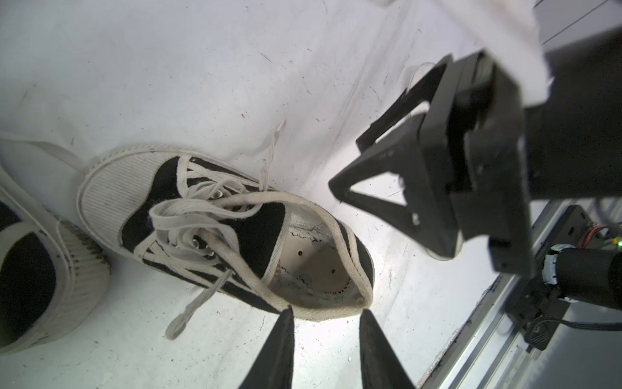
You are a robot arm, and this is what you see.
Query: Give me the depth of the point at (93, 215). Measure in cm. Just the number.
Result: 17.7
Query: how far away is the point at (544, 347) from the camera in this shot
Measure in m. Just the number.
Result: 0.260
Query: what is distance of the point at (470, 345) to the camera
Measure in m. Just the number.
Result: 0.248
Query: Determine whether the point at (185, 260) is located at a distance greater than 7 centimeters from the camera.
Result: yes
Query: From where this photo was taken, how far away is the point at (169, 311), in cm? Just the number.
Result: 19.6
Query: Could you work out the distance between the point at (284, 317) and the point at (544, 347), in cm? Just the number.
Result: 37.6
